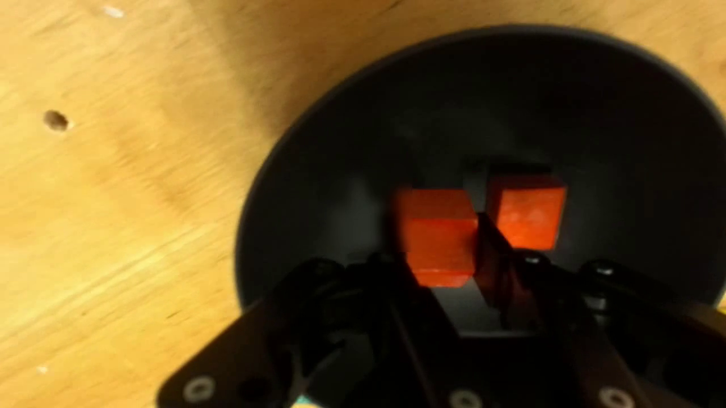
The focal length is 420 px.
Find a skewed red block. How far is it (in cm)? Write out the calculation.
Pixel: (437, 216)
Edge pixels: (436, 286), (437, 189)
Size in pixels = √((437 − 436)² + (286 − 189)²) = 97 px
Actual size ≈ 3.9 cm
Distance = focal length × actual size / size in pixels = 420 × 3.9 / 97 = 16.9 cm
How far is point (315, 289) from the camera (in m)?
0.110
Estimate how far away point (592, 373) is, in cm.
7.4
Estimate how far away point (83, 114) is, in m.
0.177
